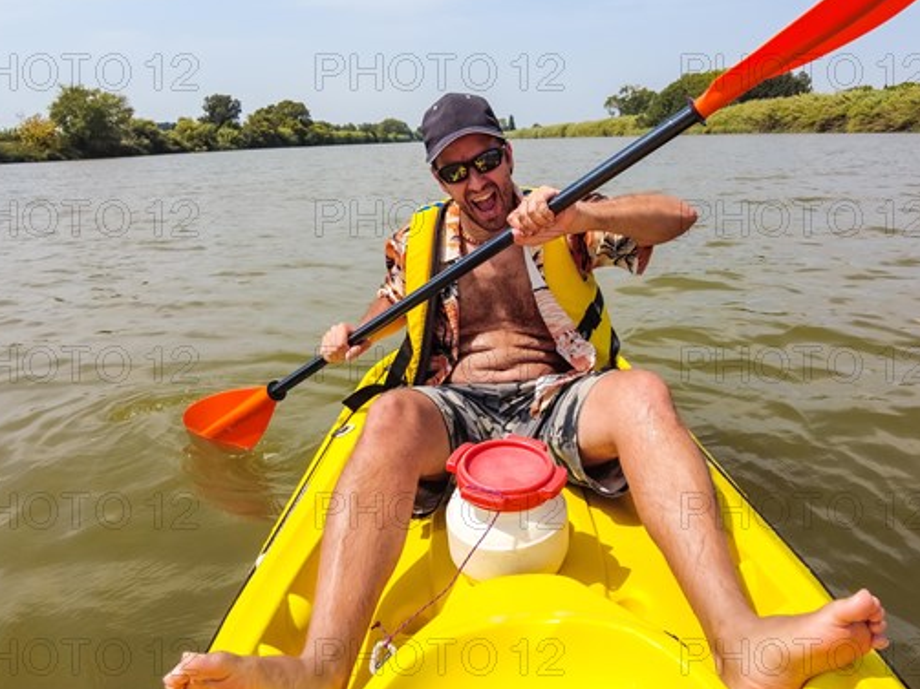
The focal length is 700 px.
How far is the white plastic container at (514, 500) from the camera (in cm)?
166.5
